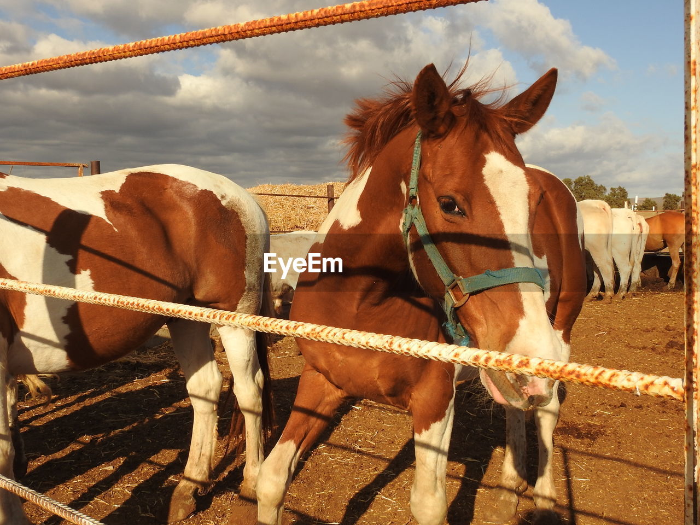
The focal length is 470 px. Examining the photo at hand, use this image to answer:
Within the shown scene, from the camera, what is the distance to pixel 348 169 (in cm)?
227

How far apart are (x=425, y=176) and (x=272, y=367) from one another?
477cm

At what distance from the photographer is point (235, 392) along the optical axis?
3150mm

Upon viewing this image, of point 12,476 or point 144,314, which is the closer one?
point 12,476

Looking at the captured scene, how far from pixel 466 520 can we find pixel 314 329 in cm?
246

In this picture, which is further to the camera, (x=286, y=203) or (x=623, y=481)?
(x=286, y=203)

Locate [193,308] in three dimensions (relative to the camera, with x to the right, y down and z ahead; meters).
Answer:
(-0.40, 0.12, 1.21)

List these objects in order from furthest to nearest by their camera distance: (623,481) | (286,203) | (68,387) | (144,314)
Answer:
(286,203) > (68,387) > (623,481) > (144,314)

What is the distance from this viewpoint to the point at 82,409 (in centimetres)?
454

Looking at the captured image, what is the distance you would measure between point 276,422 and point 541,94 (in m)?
3.43

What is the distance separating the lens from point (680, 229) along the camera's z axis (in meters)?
12.8

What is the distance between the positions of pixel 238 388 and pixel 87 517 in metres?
1.99

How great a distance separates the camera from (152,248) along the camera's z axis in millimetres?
2838

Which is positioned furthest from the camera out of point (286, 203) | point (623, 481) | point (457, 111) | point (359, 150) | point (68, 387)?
point (286, 203)

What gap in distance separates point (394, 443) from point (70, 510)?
299 centimetres

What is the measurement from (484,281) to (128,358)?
18.4 feet

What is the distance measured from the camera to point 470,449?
3816 mm

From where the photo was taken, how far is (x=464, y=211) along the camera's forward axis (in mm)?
1512

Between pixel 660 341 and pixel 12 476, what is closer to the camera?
pixel 12 476

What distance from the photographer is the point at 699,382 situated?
0.70m

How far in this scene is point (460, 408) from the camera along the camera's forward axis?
465 centimetres

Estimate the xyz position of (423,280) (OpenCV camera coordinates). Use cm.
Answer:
(28, 7, 177)

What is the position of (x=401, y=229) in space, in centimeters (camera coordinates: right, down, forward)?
(20, -13, 184)
